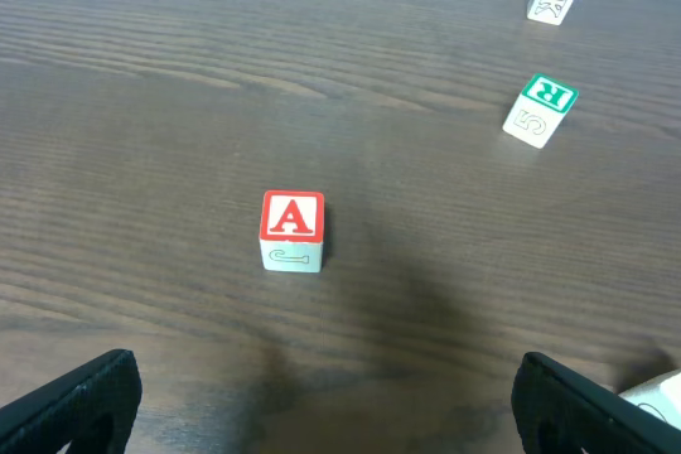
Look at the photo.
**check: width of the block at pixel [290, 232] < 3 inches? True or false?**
true

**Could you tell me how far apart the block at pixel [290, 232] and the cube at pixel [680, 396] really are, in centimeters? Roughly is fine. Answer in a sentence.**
In the real scene, the block at pixel [290, 232] and the cube at pixel [680, 396] are separated by 17 centimeters, point to point.

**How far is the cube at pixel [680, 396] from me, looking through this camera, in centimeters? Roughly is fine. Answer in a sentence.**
Relative to the camera, the cube at pixel [680, 396] sits at a depth of 16 centimeters.

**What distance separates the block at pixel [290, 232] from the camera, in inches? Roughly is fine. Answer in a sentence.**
Seen from the camera, the block at pixel [290, 232] lies at a depth of 8 inches.

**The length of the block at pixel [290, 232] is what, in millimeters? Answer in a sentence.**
Taking its longest dimension, the block at pixel [290, 232] measures about 42 millimeters.

